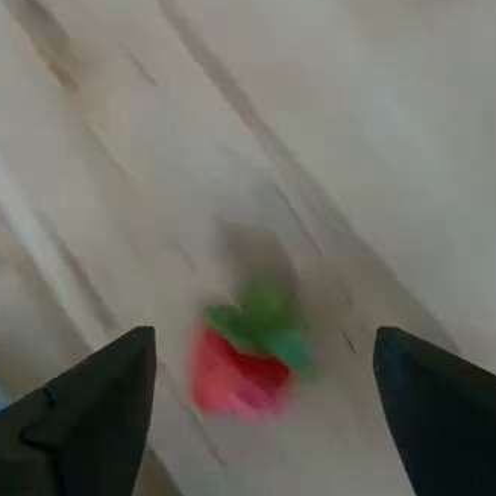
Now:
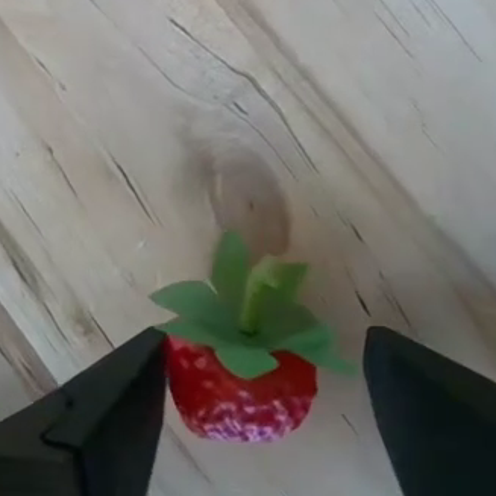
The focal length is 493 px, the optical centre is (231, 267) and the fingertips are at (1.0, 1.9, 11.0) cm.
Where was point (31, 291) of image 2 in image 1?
[99, 321]
